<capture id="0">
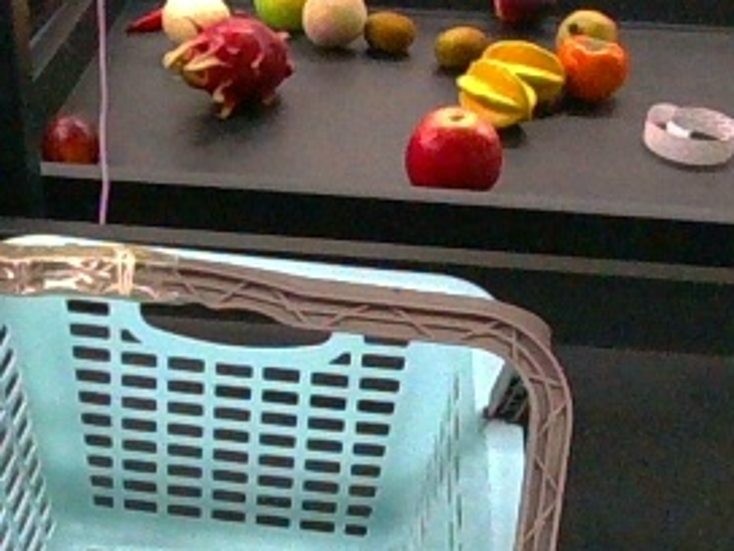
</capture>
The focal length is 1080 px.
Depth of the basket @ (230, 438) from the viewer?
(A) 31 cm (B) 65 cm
(B) 65 cm
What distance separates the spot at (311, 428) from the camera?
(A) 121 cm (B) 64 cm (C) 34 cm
(B) 64 cm
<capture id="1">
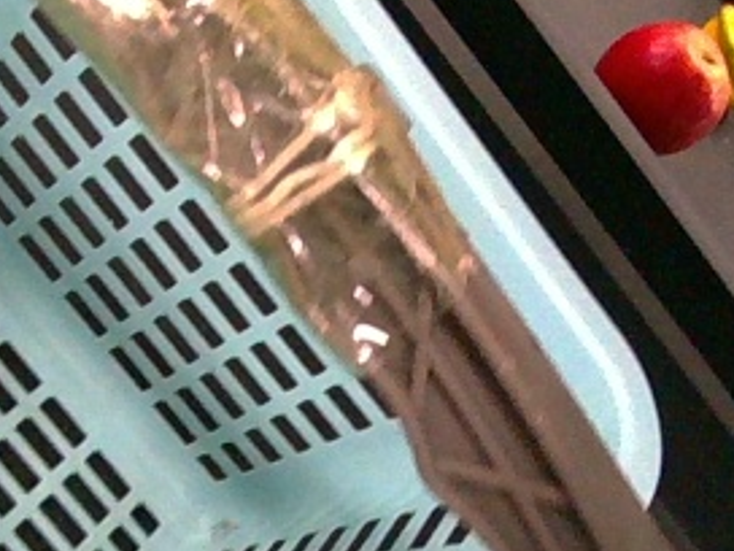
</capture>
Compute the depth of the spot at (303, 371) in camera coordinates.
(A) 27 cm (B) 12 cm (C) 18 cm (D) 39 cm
(D) 39 cm
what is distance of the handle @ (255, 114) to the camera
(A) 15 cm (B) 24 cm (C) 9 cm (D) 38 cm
(C) 9 cm
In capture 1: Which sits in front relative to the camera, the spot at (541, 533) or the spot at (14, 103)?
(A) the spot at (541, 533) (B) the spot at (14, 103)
(A) the spot at (541, 533)
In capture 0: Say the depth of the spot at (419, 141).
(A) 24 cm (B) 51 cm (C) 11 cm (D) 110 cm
(D) 110 cm
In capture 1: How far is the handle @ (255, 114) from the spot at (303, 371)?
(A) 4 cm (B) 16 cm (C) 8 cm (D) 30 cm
(D) 30 cm
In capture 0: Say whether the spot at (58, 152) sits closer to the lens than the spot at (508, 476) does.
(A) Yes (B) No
(B) No
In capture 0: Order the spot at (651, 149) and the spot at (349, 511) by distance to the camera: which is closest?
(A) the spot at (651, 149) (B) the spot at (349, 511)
(B) the spot at (349, 511)
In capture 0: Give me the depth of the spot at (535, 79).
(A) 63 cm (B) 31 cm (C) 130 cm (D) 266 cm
(C) 130 cm
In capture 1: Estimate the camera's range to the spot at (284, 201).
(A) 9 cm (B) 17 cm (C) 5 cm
(A) 9 cm
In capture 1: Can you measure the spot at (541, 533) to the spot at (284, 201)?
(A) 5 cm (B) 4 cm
(B) 4 cm
